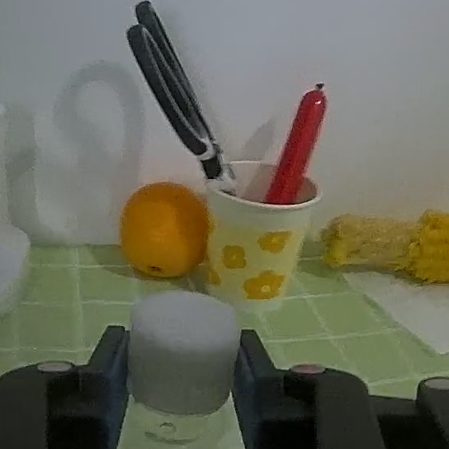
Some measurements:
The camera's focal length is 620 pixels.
(1) In the real world, how wide is the white cap located at [181, 335]? Round it. Reply in plain English.
Solution: roughly 2 centimetres
(2) Depth estimate for the red stick, please. Round it. Reply in plain English.
Solution: It's about 38 centimetres away.
(3) What depth does the camera see the white cap located at [181, 335] at? Round it. Reply in plain English.
Solution: 13 centimetres, roughly.
